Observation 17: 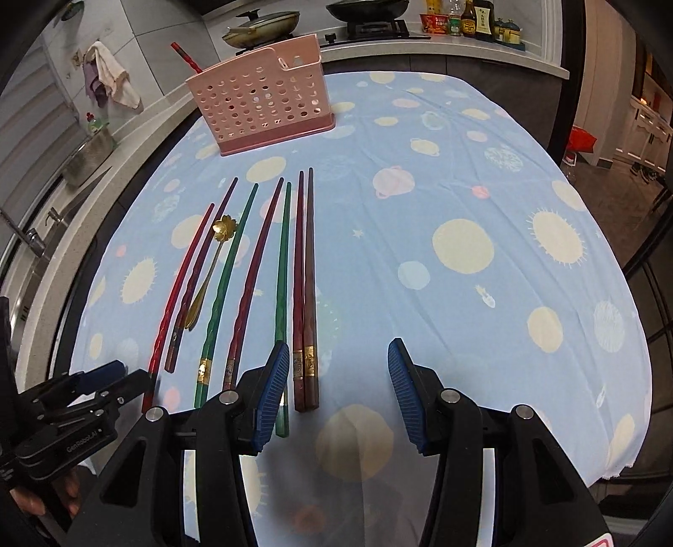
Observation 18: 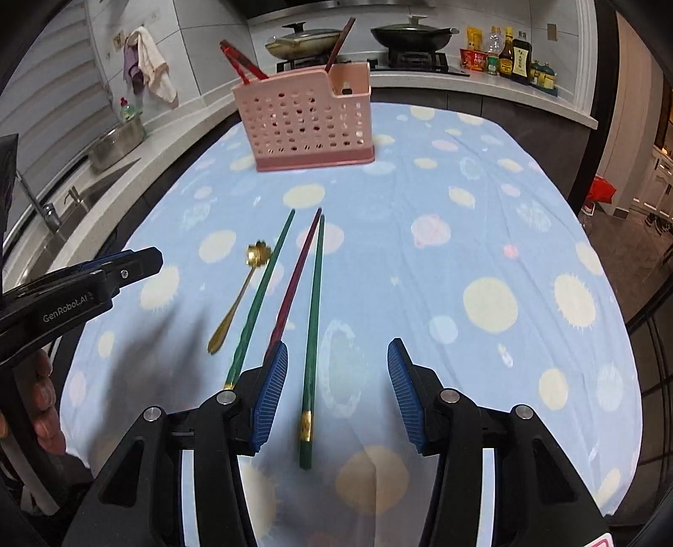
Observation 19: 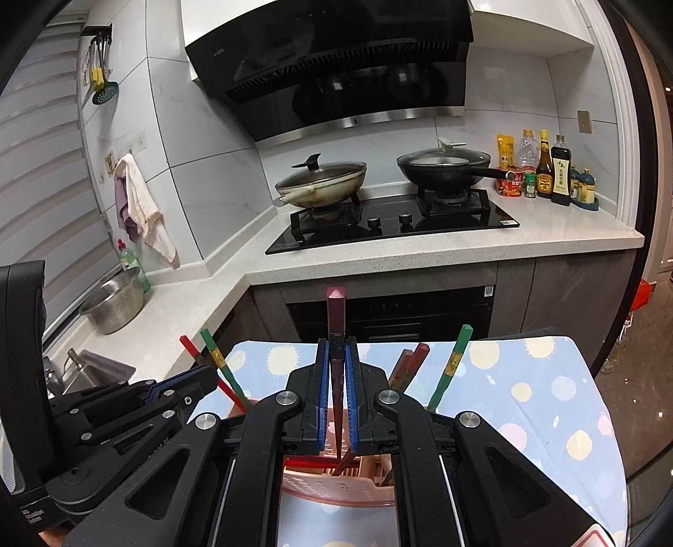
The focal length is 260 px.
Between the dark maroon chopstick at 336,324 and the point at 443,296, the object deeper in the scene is the point at 443,296.
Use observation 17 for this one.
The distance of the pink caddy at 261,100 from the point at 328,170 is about 6 inches.
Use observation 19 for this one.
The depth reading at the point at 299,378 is 4 inches.
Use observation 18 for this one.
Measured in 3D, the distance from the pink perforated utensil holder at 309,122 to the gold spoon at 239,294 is 9 inches.
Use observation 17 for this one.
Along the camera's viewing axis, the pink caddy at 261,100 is 11 inches out.
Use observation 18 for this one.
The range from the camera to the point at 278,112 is 11 inches.
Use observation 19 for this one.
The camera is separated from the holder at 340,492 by 7 inches.
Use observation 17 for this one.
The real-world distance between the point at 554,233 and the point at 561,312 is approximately 3 inches.
